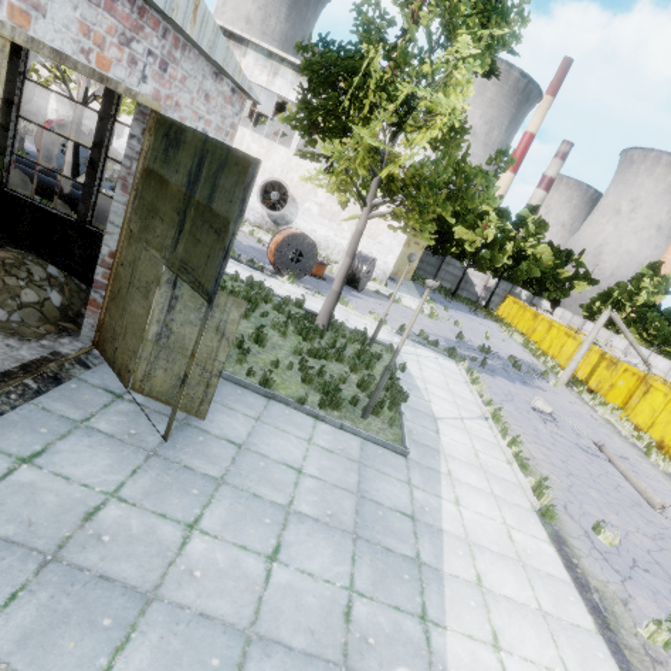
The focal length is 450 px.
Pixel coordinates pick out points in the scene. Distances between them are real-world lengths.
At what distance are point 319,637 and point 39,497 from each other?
3.28 m

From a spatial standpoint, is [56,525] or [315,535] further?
[315,535]

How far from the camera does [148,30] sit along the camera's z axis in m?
6.09

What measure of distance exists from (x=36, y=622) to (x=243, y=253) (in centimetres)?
1939

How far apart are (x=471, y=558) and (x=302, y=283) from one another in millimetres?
16133

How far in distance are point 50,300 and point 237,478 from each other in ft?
16.3

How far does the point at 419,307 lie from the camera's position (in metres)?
9.25

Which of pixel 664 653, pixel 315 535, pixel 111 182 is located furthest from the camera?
pixel 111 182

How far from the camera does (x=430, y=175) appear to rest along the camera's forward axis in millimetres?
14087

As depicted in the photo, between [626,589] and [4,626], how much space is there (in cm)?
925

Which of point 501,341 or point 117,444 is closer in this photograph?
point 117,444

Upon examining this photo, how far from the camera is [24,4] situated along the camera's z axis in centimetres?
432

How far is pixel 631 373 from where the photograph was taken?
25.3 m

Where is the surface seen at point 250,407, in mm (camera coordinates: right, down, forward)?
(-1563, 1362, 8353)

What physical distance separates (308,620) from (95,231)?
9.68m

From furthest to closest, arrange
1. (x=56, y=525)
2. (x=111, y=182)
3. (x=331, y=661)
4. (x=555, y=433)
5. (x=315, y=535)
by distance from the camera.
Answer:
(x=111, y=182) > (x=555, y=433) > (x=315, y=535) > (x=56, y=525) > (x=331, y=661)

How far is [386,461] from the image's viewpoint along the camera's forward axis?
8.53m

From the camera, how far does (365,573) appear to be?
5514mm

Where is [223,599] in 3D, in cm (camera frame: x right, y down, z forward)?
(-114, 268, 441)

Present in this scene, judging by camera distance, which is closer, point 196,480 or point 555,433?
point 196,480

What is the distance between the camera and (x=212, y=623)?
4124 mm

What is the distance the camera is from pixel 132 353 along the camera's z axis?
22.9 feet

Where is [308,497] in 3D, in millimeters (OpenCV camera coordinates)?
(-395, 2408, 6537)
